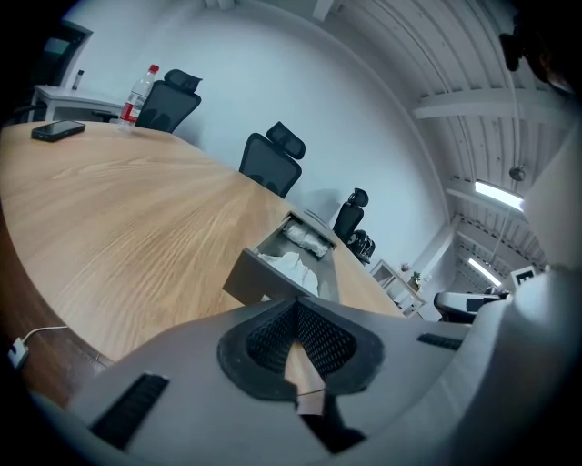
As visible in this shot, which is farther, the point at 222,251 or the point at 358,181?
the point at 358,181

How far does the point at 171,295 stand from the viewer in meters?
0.08

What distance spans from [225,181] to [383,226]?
2.36 metres

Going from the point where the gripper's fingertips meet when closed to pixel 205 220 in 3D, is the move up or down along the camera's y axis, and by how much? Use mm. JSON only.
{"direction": "up", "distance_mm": 70}

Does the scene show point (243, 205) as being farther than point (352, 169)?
No

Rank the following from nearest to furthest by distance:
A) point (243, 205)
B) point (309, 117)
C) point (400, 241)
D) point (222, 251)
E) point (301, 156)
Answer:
point (222, 251) < point (243, 205) < point (301, 156) < point (309, 117) < point (400, 241)

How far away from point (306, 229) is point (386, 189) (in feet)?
6.84

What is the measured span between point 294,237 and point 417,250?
378.7cm

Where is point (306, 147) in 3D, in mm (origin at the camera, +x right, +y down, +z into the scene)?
(164, -927, 1382)

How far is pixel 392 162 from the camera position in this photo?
157.0 cm

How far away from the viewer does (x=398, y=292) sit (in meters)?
2.80

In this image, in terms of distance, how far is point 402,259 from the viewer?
2.55m

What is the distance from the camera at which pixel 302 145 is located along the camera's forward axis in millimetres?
1025

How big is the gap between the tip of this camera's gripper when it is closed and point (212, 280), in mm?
89

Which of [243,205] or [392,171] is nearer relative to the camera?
[243,205]

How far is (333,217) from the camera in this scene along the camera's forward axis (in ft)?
5.91

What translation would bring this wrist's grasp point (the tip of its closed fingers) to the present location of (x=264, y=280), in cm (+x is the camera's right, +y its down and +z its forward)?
(-3.3, -0.9, 0.8)

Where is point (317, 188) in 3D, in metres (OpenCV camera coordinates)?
(0.310, -0.514, 1.601)

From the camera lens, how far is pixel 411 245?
2.42 m

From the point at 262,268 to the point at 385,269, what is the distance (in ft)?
10.04

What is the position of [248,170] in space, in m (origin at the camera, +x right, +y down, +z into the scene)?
(-0.306, -0.429, 0.899)

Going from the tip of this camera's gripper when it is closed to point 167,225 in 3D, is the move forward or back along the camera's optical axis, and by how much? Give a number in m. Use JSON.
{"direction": "forward", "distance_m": 0.023}

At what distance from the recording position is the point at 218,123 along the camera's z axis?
111.7 centimetres

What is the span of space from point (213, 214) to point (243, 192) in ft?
0.77

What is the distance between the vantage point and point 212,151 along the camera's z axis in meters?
1.23

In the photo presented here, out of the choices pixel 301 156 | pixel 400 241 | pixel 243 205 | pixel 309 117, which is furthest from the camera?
pixel 400 241

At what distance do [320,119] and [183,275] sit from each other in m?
1.77
